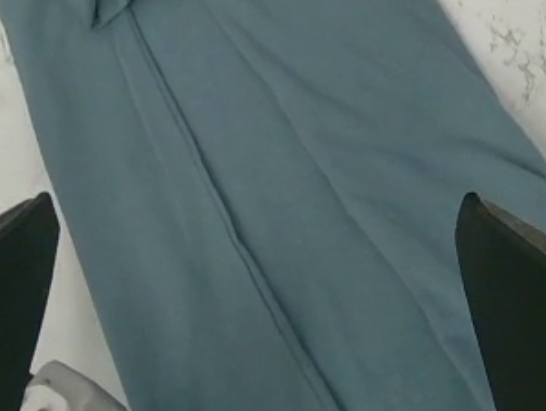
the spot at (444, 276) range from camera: 40 cm.
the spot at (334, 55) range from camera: 44 cm.
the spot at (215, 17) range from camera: 47 cm.
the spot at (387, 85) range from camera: 43 cm.
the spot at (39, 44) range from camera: 51 cm.
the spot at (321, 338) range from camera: 41 cm.
